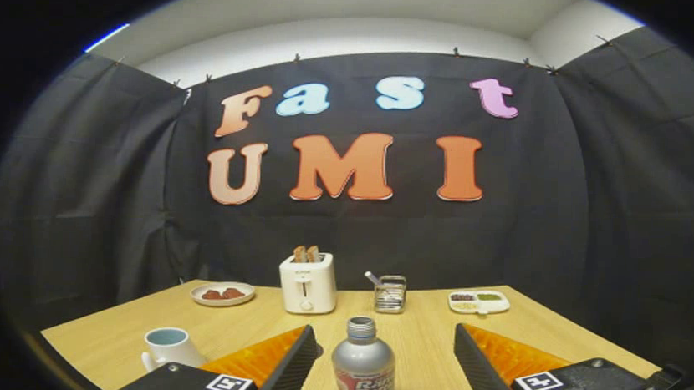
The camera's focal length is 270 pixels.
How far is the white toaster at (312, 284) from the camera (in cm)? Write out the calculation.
True size ≈ 15.5 cm
Opposite edges: (280, 287), (335, 282)
Apparent size = √((335 − 280)² + (287 − 282)²) = 55 px
Depth = focal length × true size ÷ apparent size = 270 × 15.5 ÷ 55 = 76.1 cm
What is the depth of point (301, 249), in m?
0.801
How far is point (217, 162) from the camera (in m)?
0.994
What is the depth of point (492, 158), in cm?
91.7
